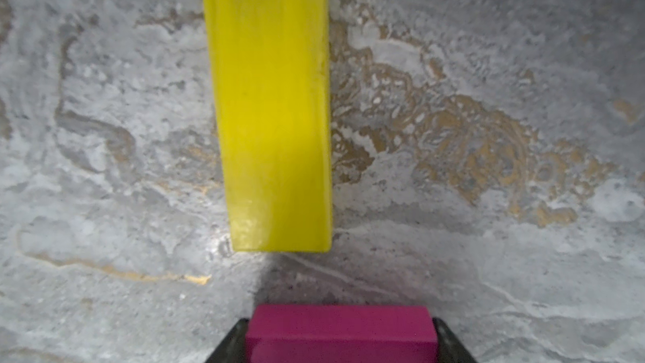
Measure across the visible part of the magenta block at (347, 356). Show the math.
Real size: about 5.8 cm
Opposite edges: (247, 355), (436, 358)
Apparent size = sqrt((436 - 247)^2 + (358 - 355)^2) = 189 px
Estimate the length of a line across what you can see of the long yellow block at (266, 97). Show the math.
Real size: about 2.9 cm
Opposite edges: (215, 99), (328, 96)
Apparent size = sqrt((328 - 215)^2 + (99 - 96)^2) = 113 px
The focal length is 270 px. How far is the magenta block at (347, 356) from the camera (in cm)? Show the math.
Depth = focal length * real size / apparent size = 270 * 5.8 / 189 = 8.3 cm
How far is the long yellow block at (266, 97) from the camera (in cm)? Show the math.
Depth = focal length * real size / apparent size = 270 * 2.9 / 113 = 6.9 cm
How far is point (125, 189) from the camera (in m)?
0.091
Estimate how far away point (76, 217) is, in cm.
9.4
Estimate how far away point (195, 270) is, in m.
0.098
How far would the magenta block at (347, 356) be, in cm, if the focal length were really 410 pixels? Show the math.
Depth = focal length * real size / apparent size = 410 * 5.8 / 189 = 12.6 cm
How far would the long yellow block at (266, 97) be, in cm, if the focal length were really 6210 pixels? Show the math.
Depth = focal length * real size / apparent size = 6210 * 2.9 / 113 = 159.4 cm
